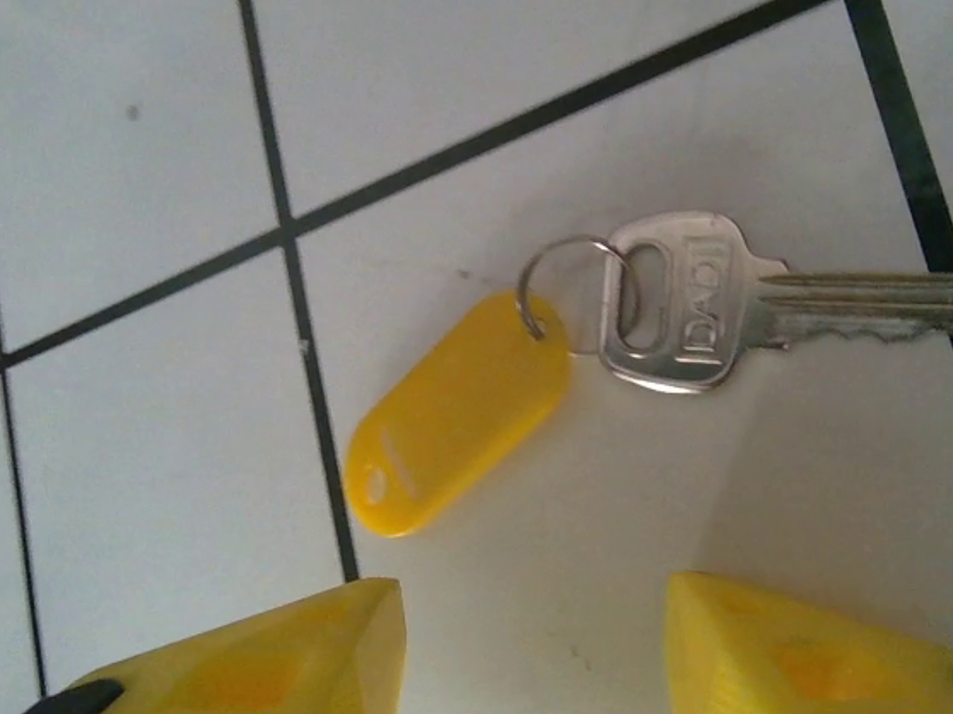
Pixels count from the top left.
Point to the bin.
Bin not visible.

